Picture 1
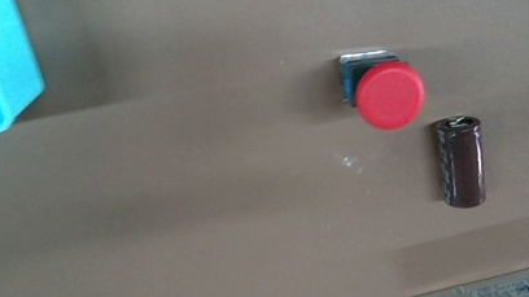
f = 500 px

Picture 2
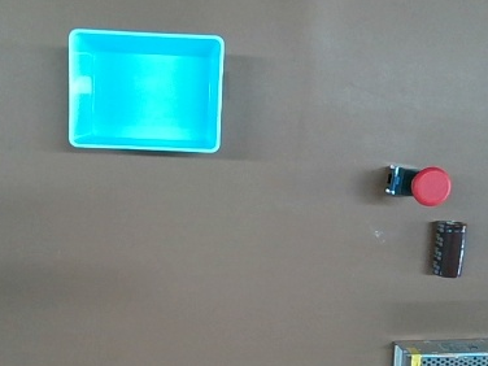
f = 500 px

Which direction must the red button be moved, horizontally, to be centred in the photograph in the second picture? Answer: Left.
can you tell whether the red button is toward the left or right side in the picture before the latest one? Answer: Right.
